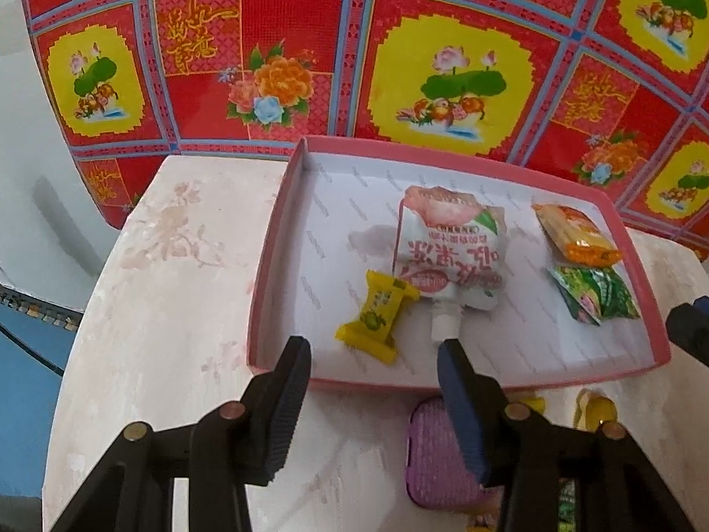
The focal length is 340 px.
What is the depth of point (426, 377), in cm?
17.5
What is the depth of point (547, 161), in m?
0.255
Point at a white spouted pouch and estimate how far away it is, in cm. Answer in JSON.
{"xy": [449, 251], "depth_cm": 19.3}
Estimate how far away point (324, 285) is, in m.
0.199
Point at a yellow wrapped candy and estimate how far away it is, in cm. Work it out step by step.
Pixel: (377, 317)
Opposite edges: (363, 351), (398, 278)
Apparent size = sqrt((398 - 363)^2 + (351 - 278)^2) = 81 px
Physical size ≈ 4.5 cm
Depth = focal length * physical size / apparent size = 340 * 4.5 / 81 = 18.9 cm
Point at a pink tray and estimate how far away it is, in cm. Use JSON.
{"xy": [297, 190], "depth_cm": 23.4}
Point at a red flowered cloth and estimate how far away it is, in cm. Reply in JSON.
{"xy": [440, 20], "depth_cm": 17.0}
